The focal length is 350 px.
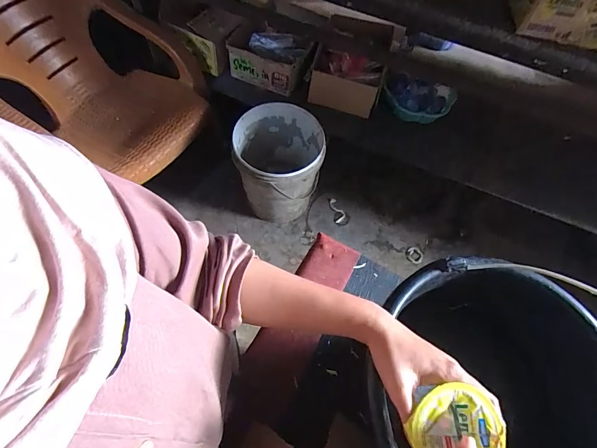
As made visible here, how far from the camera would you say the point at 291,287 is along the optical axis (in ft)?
1.130

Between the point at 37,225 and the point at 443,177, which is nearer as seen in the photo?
the point at 37,225

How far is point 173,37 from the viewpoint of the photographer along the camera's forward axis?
1187 mm

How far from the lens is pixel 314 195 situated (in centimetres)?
145.3

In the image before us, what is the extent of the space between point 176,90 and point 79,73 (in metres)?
0.322

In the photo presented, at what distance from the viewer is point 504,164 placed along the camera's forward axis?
123.1 centimetres

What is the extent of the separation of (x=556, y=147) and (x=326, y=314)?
46.40 inches

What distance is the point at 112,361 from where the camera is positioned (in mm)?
195

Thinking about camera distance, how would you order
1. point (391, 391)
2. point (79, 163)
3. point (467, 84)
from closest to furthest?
point (79, 163) < point (391, 391) < point (467, 84)

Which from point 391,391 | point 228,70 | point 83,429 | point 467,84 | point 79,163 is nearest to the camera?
point 83,429

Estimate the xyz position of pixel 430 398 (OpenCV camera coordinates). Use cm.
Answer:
(10.8, 14.3, 28.5)

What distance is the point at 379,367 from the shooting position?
0.307 meters

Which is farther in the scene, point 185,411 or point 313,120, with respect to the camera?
point 313,120

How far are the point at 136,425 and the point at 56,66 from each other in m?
1.324

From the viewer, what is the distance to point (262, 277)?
0.350 metres

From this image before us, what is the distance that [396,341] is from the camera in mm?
311

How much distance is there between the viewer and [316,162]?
1.101 metres

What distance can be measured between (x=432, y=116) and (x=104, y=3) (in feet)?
3.794

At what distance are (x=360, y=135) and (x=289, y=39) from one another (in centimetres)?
41.5

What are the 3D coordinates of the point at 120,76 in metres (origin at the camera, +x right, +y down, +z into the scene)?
(-0.643, -0.533, 1.254)

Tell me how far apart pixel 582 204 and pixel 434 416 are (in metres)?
1.194

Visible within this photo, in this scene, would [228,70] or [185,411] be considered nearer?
[185,411]

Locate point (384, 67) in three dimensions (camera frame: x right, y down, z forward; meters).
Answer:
(0.286, -0.518, 1.153)
